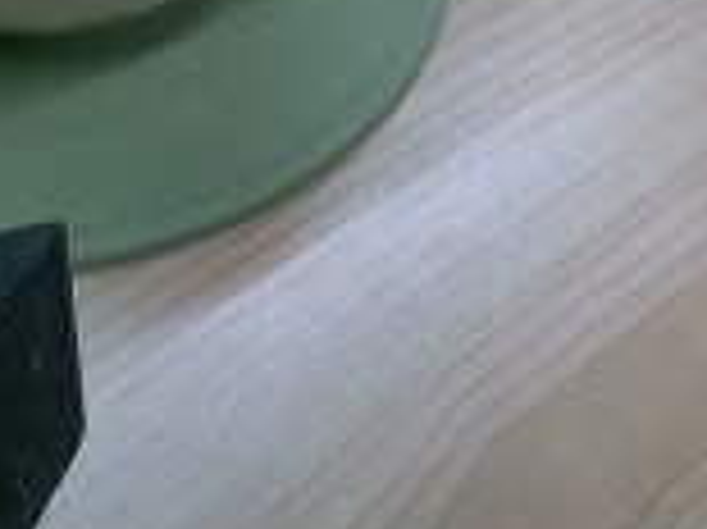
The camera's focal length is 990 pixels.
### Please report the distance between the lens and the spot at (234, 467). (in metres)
I'd say 0.148 metres.

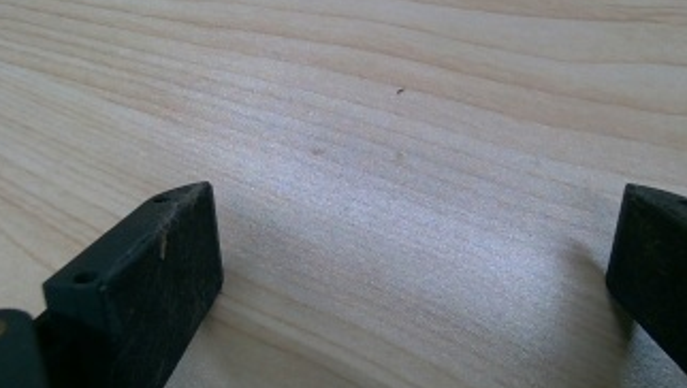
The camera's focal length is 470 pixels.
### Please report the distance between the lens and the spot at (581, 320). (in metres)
I'd say 0.093 metres.

